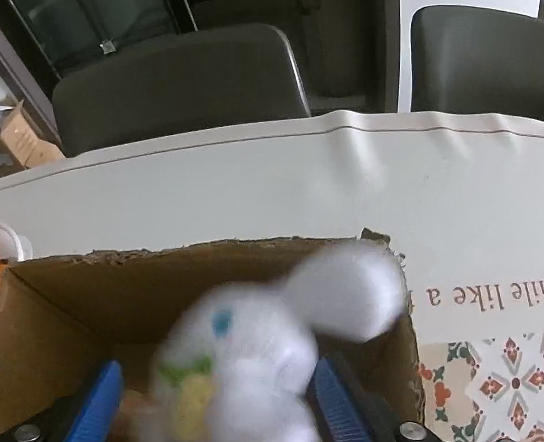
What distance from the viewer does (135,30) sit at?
1193 millimetres

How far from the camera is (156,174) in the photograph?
436 millimetres

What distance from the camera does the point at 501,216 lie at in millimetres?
327

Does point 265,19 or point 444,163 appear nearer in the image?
point 444,163

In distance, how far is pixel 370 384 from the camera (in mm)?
192

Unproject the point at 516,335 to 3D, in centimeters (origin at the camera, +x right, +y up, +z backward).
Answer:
(22.4, -9.1, -25.5)

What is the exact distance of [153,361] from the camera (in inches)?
10.80

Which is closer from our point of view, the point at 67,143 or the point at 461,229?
the point at 461,229

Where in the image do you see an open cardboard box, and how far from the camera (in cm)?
(50, 307), 22.2 cm

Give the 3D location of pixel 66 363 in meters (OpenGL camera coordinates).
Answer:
(-0.157, -0.108, -0.228)

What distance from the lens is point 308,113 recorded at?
0.459 m

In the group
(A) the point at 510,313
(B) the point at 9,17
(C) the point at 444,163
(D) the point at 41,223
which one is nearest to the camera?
(A) the point at 510,313

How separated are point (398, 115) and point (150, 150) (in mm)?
332

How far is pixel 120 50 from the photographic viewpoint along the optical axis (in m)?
1.253

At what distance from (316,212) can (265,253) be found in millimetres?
204

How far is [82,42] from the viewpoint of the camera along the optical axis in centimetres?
119.6

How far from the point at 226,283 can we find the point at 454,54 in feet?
1.556

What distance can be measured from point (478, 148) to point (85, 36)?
4.678 feet

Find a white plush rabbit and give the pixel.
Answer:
[242, 389]
